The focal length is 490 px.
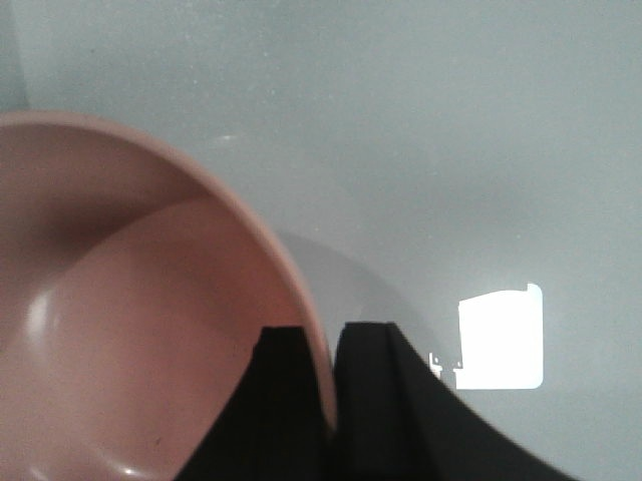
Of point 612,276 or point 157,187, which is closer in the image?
point 157,187

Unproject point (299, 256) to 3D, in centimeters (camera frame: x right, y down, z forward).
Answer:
(-0.7, 1.0, 17.8)

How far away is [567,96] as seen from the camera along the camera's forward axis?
16.1cm

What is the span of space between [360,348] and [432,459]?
1.37 inches

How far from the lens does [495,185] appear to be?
0.167 metres

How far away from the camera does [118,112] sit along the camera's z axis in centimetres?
17.8

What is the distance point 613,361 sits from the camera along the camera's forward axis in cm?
16.9

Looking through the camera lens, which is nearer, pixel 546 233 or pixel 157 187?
pixel 157 187

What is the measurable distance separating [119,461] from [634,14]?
0.208m

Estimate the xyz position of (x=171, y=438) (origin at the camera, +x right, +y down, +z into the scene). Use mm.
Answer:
(-44, 62, 148)

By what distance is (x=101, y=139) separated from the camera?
0.122 metres

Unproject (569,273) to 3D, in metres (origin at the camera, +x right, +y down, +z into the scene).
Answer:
(0.084, 0.015, 0.168)

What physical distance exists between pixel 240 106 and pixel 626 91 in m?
0.126

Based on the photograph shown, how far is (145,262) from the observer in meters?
0.148

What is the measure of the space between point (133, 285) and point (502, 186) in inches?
4.83

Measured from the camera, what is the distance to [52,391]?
0.147m

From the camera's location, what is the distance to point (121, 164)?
0.129 metres

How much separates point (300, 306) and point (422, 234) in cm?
4.9

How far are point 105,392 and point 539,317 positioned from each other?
0.143 m

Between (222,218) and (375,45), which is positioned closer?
(222,218)

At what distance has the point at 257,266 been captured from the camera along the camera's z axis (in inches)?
5.58
